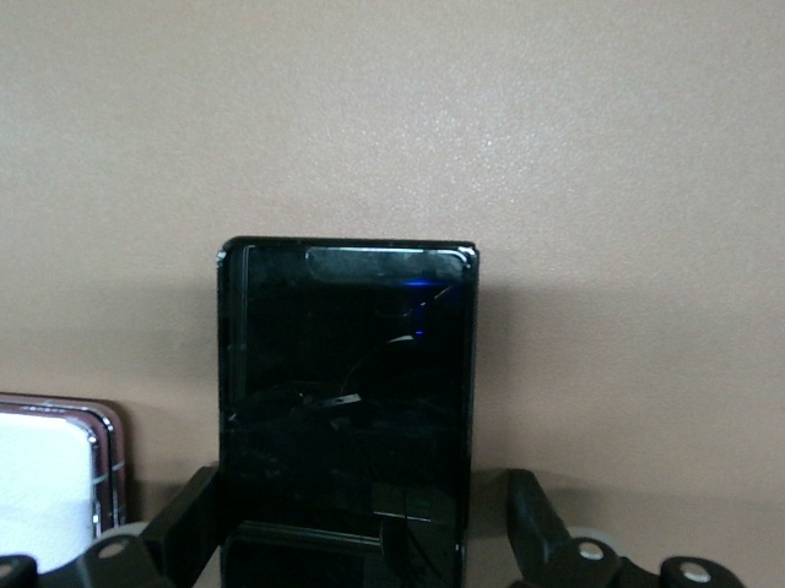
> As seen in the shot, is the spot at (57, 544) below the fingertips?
Yes
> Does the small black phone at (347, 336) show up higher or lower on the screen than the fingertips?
Higher
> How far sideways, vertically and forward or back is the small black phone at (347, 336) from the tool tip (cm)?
Left by 0.2 centimetres, up by 5.6 centimetres, back by 3.4 centimetres
